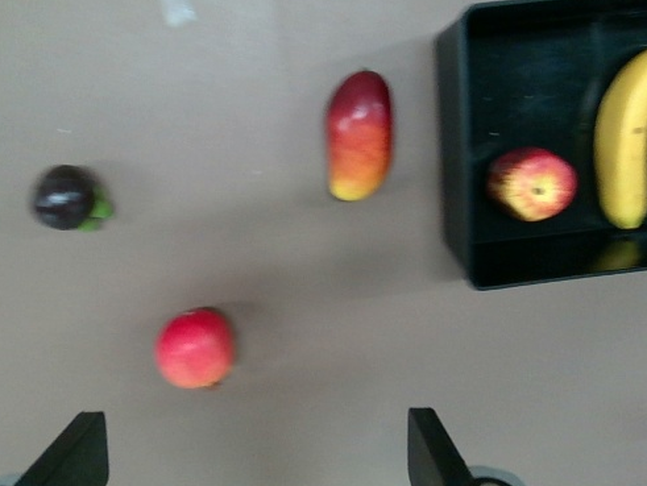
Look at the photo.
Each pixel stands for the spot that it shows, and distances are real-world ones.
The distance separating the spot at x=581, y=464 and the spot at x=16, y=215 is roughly 72.0 cm.
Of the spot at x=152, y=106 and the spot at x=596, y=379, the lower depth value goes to the spot at x=152, y=106.
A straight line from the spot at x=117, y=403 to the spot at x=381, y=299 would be 32.4 cm long.
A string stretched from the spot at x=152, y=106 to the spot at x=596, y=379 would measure 58.6 cm.
